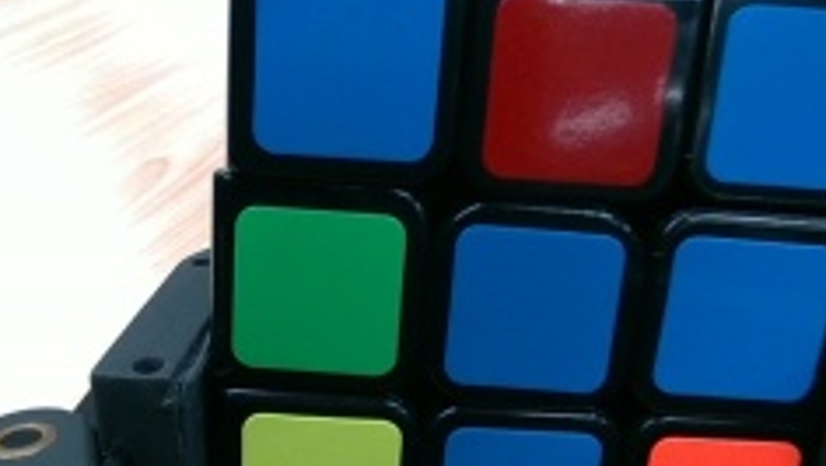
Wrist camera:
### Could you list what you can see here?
I can see part of a puzzle cube with coloured squares, a dark gripper-like part at the lower left, and a pale surface with faint wood grain.

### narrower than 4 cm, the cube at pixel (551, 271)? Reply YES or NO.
YES

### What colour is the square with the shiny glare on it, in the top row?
It's dark red.

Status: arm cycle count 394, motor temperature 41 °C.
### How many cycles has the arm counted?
394 cycles

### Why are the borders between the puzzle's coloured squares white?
They aren't white; the borders between the squares are black.

